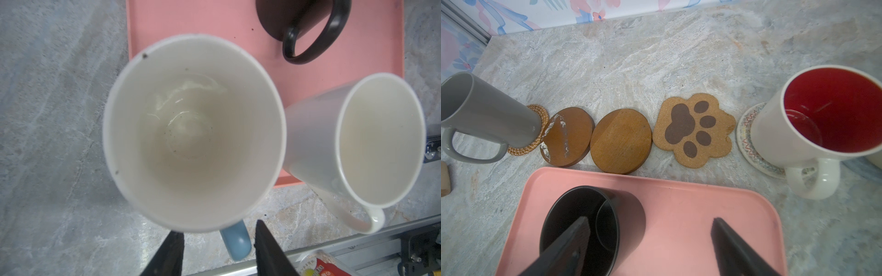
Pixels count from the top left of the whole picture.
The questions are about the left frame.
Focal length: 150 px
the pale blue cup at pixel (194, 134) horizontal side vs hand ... left
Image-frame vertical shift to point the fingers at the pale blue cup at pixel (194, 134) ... up
